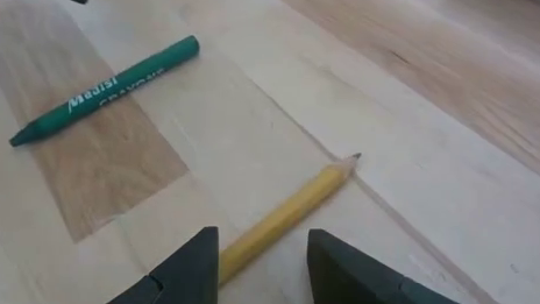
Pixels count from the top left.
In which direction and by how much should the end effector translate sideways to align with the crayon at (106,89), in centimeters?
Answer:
6.1 cm to the left
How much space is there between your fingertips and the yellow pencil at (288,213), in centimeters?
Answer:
1.5 cm
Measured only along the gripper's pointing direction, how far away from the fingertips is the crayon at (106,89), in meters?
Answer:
0.064 m
